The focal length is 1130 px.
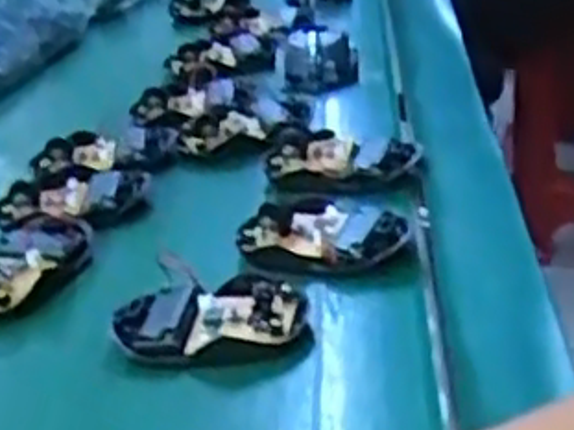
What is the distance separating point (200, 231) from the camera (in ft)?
2.12

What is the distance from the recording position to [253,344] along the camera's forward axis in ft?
1.69

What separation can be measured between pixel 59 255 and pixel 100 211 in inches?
1.97

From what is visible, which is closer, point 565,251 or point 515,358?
point 515,358

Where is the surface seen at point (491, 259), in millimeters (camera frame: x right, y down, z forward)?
(106, 23, 587)

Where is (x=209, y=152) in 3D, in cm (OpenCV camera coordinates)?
(-5.1, -4.1, 74.5)

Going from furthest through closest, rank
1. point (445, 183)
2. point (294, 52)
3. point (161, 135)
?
point (294, 52), point (161, 135), point (445, 183)

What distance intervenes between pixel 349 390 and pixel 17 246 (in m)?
0.23

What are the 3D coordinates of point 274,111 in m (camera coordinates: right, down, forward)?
(-0.009, -0.071, 0.774)

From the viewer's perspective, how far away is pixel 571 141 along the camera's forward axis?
7.369 feet

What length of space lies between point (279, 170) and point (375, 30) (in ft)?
1.06

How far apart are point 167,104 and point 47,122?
215 millimetres

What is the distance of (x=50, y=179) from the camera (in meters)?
0.73

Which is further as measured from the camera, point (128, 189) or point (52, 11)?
point (52, 11)

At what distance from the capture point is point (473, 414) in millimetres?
490

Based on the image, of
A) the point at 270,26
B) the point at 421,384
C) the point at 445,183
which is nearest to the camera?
the point at 421,384

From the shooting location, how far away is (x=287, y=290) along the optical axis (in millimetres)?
554

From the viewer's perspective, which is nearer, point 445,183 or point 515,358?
point 515,358

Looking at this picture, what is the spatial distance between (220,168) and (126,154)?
7.1 cm

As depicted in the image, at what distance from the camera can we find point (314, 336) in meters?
0.54

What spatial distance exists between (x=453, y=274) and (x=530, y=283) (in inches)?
1.73

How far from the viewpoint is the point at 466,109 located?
756 mm

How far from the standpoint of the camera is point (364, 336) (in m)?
0.53
